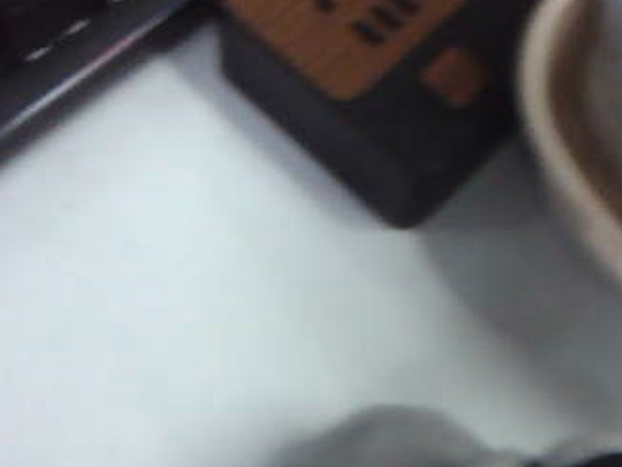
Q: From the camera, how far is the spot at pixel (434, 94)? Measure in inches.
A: Estimated at 8.0 in.
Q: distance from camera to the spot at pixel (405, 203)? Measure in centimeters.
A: I'd estimate 20.8 cm.
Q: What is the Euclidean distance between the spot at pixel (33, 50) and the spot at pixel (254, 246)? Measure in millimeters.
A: That's roughly 66 mm.
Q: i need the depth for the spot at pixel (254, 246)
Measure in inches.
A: The camera is 8.6 in from the spot at pixel (254, 246).
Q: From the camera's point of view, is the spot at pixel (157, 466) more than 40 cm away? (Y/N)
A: N
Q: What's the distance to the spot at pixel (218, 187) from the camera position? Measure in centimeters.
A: Its depth is about 22.4 cm.
